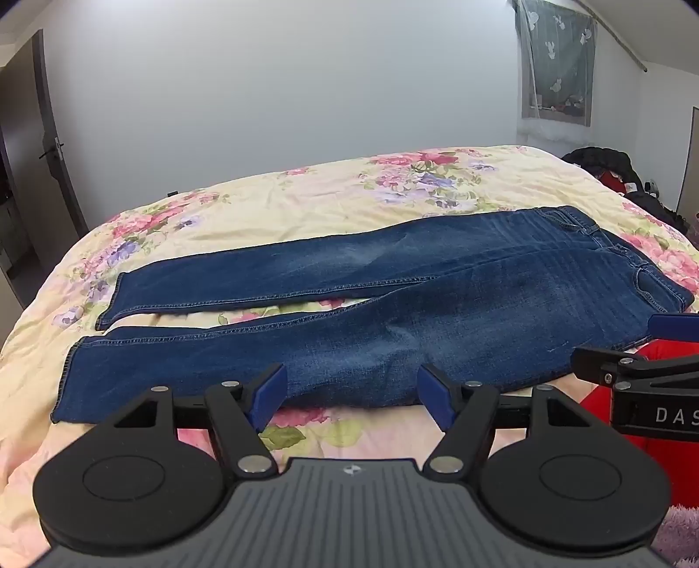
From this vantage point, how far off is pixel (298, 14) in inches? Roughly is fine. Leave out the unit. 55
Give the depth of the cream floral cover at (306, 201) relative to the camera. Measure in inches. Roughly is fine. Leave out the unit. 29
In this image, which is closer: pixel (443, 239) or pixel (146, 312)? pixel (146, 312)
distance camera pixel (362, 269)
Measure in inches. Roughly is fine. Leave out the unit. 19
